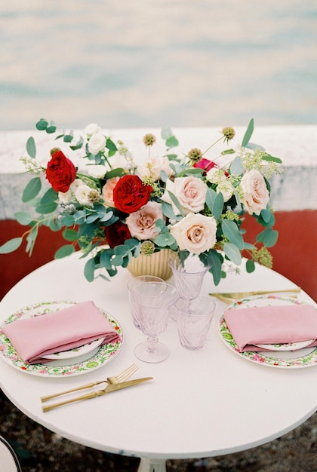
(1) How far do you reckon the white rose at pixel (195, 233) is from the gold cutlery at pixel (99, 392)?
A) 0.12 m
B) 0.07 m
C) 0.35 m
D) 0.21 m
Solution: C) 0.35 m
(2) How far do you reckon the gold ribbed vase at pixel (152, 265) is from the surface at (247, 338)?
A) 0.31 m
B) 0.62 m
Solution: A) 0.31 m
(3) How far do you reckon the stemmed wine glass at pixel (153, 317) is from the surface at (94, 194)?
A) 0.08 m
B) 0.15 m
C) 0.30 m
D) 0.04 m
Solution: C) 0.30 m
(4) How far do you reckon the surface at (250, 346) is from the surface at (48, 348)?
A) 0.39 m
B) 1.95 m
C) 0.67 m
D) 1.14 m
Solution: A) 0.39 m
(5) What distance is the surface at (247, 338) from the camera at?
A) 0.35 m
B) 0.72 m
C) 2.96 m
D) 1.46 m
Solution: D) 1.46 m
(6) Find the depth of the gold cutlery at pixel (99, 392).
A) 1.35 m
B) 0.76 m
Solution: A) 1.35 m
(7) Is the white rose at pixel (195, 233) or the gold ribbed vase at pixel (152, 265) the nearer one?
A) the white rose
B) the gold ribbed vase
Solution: A) the white rose
